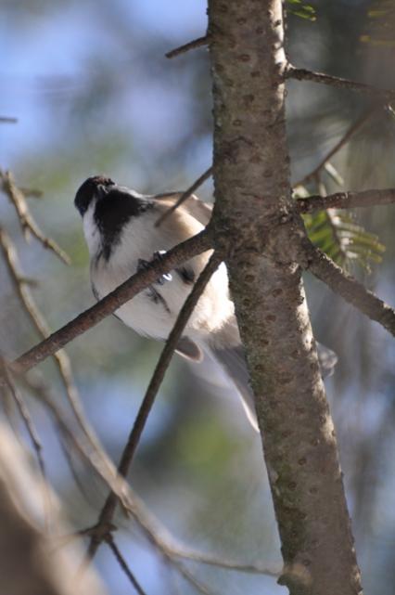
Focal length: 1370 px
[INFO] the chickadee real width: 2.4 inches
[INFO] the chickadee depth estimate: 24.6 inches
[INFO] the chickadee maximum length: 5.4 inches
